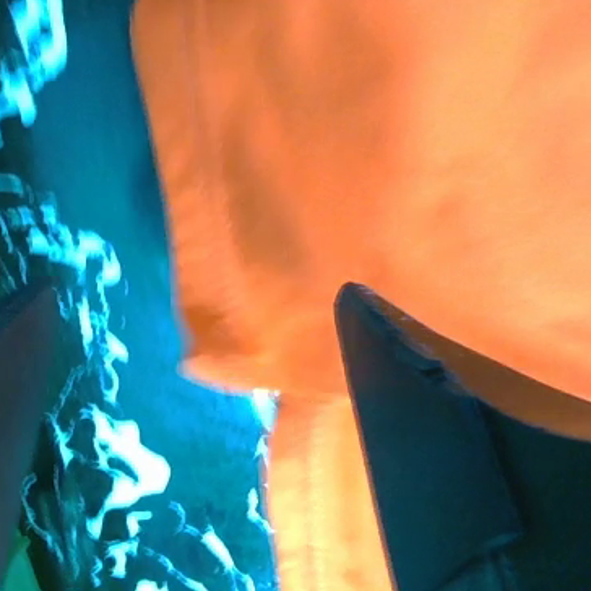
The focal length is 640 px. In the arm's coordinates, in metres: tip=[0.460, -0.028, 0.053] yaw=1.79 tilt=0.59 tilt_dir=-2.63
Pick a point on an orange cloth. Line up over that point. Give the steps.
Orange cloth: pixel (460, 117)
Where the gripper would land: (227, 237)
Offset right in the image ≈ 0.062 m
Offset up in the image ≈ 0.039 m
Image right, in the arm's axes = (cos(yaw), sin(yaw)) = (cos(1.79), sin(1.79)) = (-0.217, 0.976)
Image up, in the arm's axes = (-sin(yaw), cos(yaw)) = (-0.976, -0.217)
Move = offset right × image right + offset up × image up = 0.062 × (-0.217, 0.976) + 0.039 × (-0.976, -0.217) = (-0.052, 0.052) m
Goal = tip + move = (0.460, -0.028) + (-0.052, 0.052) = (0.408, 0.024) m
Distance to move = √((-0.052)² + 0.052²) = 0.074 m
Lined up to begin with (within 0.02 m)? 0.074 ≥ 0.02, so no
